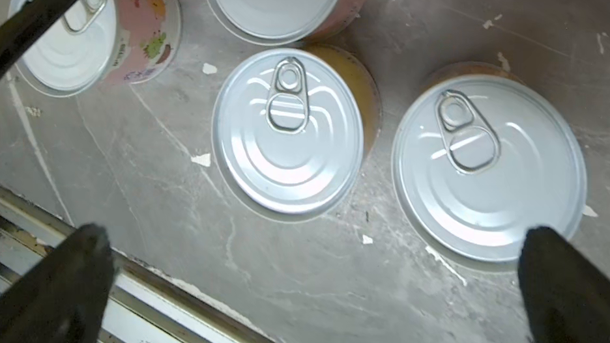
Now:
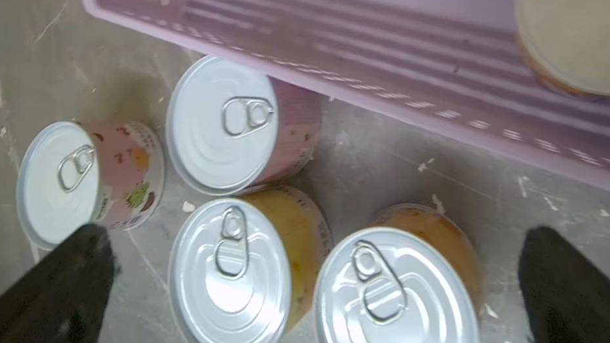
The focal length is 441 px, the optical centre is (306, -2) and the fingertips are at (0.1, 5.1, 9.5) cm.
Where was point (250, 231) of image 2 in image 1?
[311, 84]
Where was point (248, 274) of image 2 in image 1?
[308, 128]
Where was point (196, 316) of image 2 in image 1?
[244, 171]
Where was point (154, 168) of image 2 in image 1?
[170, 19]
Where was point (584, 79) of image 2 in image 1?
out of view
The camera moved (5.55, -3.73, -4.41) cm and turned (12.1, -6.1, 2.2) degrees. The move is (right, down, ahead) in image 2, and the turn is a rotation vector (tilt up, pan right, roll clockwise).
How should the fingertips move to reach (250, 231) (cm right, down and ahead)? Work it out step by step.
Match in image 1: (311, 84)
Lens distortion: small
With the camera's turn undone = (311, 84) rotated by (-12.1, 6.1, -2.2) degrees = (366, 186)
Shift in x = 366 - 250 = 116 px
Pixels from centre = 366 - 306 = 60 px
Depth = (focal length × move right - pixels from centre × move ahead) / shift = (441 × 5.55 - 60 × (-4.41)) / 116 = (2447.55 - (-264.6)) / 116 = 2712.15 / 116 = 23.4 cm
Right of the camera ≈ -3.0 cm
Down from the camera ≈ 11.6 cm
From the fingertips = (right, down, depth) - fingertips = (-3.0, 11.6, 23.4) - (0.1, 5.1, 9.5) = (-3.1, 6.5, 13.9) cm
Would the fingertips close on that exact spot? no
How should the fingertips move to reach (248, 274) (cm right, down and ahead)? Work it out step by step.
Match in image 1: (308, 128)
Lens distortion: small
With the camera's turn undone = (308, 128) rotated by (-12.1, 6.1, -2.2) degrees = (365, 238)
Shift in x = 365 - 248 = 117 px
Pixels from centre = 365 - 306 = 59 px
Depth = (focal length × move right - pixels from centre × move ahead) / shift = (441 × 5.55 - 59 × (-4.41)) / 117 = (2447.55 - (-260.19)) / 117 = 2707.74 / 117 = 23.1 cm
Right of the camera ≈ -3.1 cm
Down from the camera ≈ 13.5 cm
From the fingertips = (right, down, depth) - fingertips = (-3.1, 13.5, 23.1) - (0.1, 5.1, 9.5) = (-3.2, 8.4, 13.6) cm
Would the fingertips close on that exact spot? no
